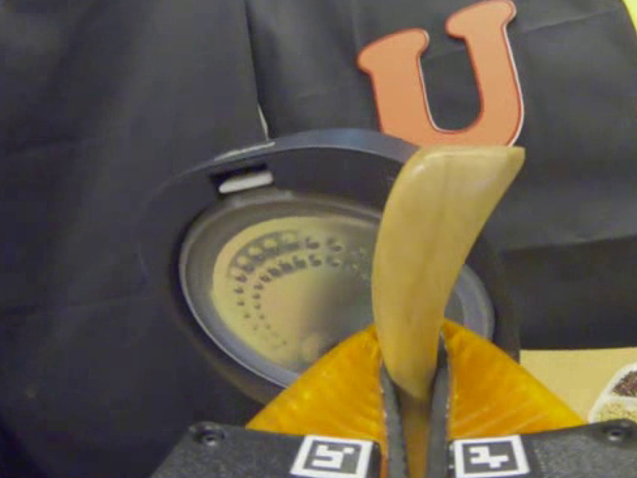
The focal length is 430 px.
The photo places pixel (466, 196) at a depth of 0.090 m.
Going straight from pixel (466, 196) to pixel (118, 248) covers 0.772 m.
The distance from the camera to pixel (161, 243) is 0.214 m.
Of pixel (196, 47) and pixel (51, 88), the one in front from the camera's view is pixel (51, 88).
